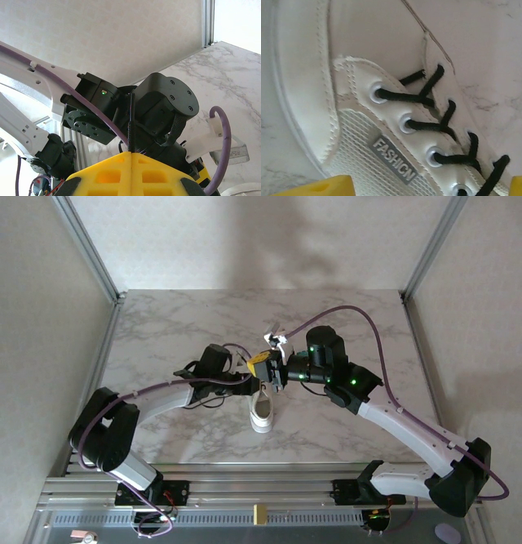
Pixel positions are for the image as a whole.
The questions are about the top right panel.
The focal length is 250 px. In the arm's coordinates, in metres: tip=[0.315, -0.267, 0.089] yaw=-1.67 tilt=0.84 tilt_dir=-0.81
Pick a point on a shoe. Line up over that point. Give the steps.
Shoe: pixel (348, 56)
Where the gripper would land: (404, 179)
Offset right in the image ≈ -0.026 m
Offset up in the image ≈ 0.054 m
Image right, in the arm's axes = (cos(yaw), sin(yaw)) = (cos(-1.67), sin(-1.67)) = (-0.099, -0.995)
Image up, in the arm's axes = (-sin(yaw), cos(yaw)) = (0.995, -0.099)
Move = offset right × image right + offset up × image up = -0.026 × (-0.099, -0.995) + 0.054 × (0.995, -0.099) = (0.056, 0.021) m
Target = tip + move = (0.315, -0.267) + (0.056, 0.021) = (0.371, -0.246) m
Length of the move = √(0.056² + 0.021²) = 0.060 m
Lined up before moving (within 0.02 m)? 0.060 ≥ 0.02, so no
